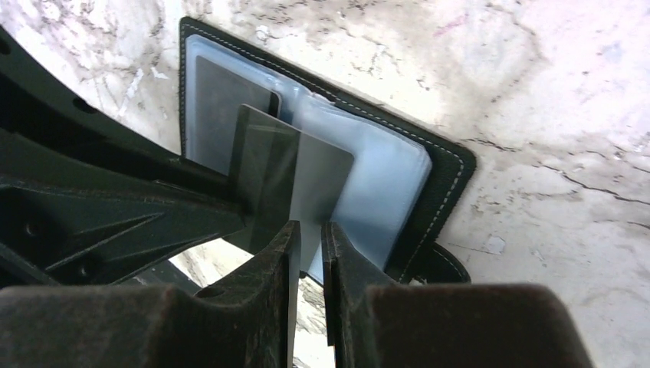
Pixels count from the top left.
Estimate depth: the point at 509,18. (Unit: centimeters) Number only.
9.4

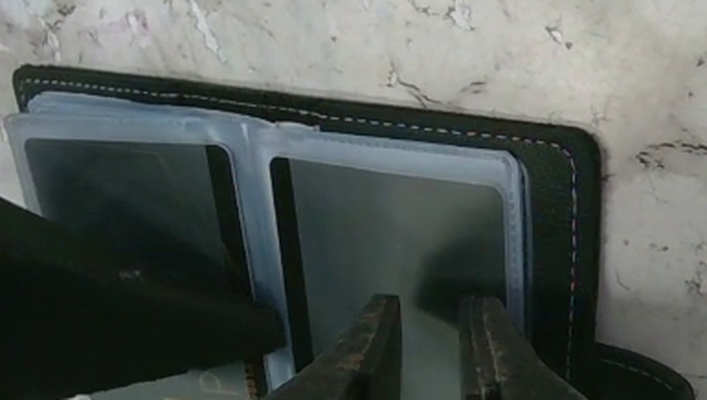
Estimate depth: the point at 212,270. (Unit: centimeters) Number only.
19.3

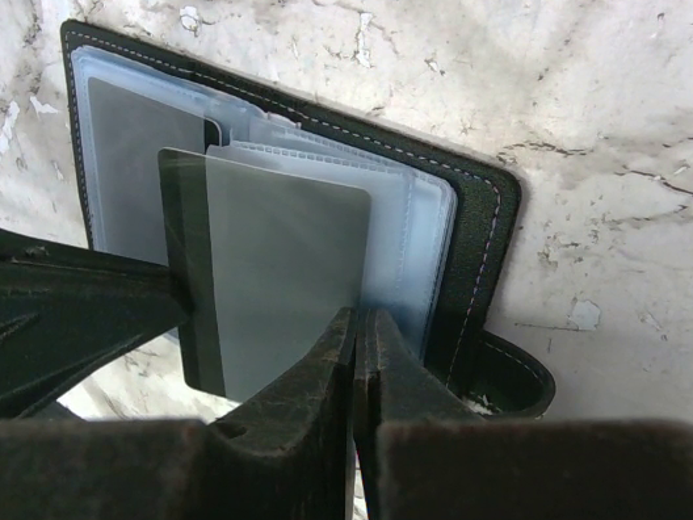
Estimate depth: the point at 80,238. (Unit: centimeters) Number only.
24.5

